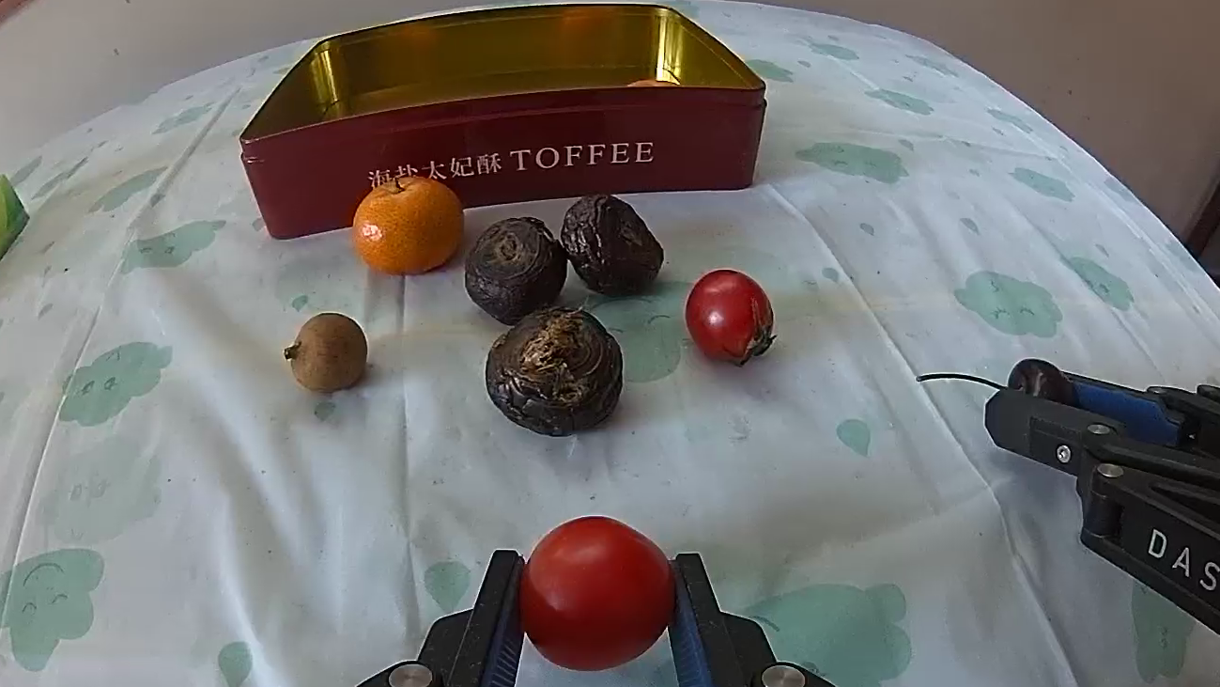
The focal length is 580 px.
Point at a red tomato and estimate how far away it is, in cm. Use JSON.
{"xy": [598, 585], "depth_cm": 10.2}
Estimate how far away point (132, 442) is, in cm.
16.0
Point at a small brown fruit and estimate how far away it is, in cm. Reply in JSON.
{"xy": [327, 356], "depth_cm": 16.0}
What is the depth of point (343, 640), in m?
0.126
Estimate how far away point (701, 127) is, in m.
0.224
